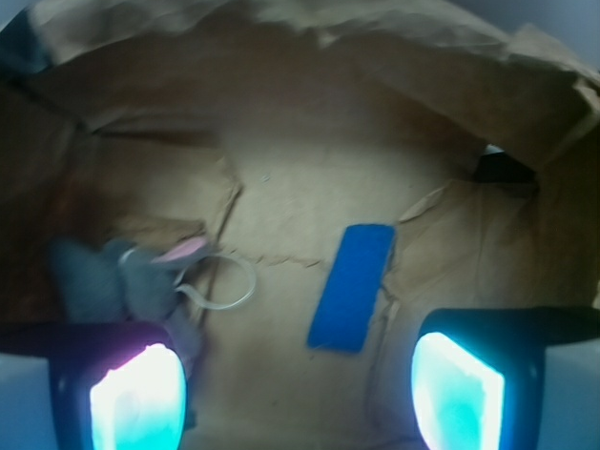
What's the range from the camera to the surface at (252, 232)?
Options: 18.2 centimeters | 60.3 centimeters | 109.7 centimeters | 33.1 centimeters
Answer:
18.2 centimeters
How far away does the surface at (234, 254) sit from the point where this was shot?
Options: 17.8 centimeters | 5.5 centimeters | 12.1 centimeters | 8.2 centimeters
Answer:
17.8 centimeters
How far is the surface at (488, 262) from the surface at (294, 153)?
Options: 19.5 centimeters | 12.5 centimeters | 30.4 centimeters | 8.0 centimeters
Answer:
12.5 centimeters
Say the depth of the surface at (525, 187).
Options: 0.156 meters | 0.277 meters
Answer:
0.156 meters
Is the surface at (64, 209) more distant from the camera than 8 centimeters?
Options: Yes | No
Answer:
Yes
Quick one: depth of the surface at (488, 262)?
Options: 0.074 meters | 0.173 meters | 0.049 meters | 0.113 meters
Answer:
0.173 meters
